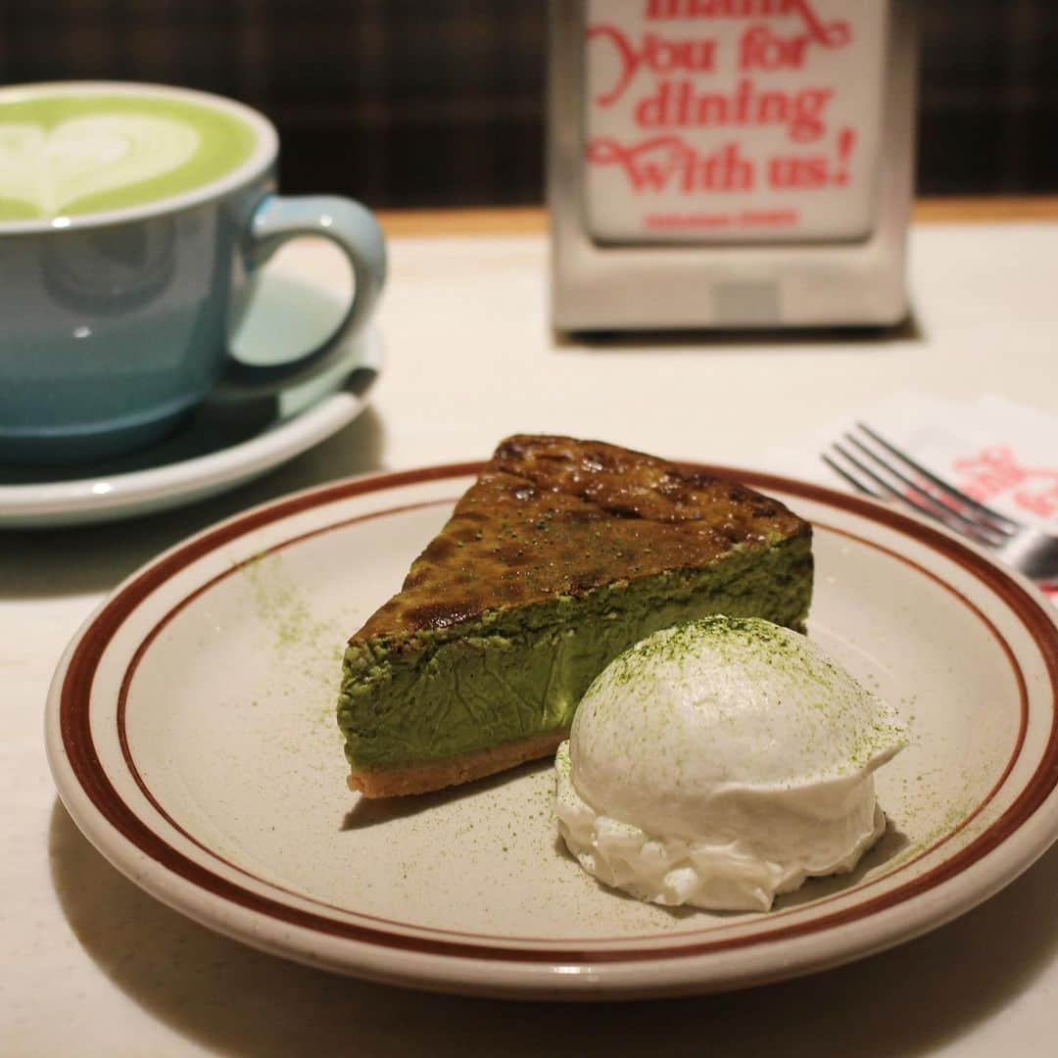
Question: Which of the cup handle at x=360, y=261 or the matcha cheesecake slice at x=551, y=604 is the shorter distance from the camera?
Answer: matcha cheesecake slice

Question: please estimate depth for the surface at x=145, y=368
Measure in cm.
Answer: 51.7

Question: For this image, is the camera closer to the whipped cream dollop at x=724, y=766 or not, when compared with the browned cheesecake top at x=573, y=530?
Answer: Yes

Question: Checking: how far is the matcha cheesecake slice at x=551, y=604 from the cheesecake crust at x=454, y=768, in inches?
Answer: 1.5

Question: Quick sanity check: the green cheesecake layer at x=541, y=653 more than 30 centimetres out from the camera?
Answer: Yes

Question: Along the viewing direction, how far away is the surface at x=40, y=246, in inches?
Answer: 19.2

